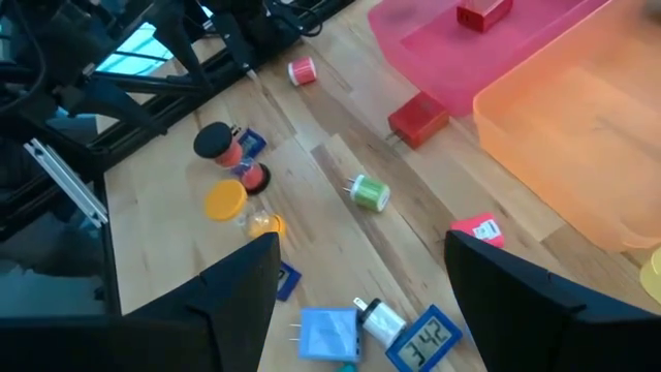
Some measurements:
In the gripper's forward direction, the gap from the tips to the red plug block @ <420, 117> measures 29 cm.
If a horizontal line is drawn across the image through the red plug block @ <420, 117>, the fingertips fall below it.
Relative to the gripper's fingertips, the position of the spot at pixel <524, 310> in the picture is lower.
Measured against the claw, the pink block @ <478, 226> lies right.
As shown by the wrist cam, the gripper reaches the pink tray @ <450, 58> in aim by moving up.
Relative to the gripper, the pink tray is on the right.
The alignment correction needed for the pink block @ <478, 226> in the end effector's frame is 12 cm to the right and 9 cm down.
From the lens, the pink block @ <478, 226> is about 30 cm away.
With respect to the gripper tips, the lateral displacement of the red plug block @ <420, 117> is 9 cm to the right.
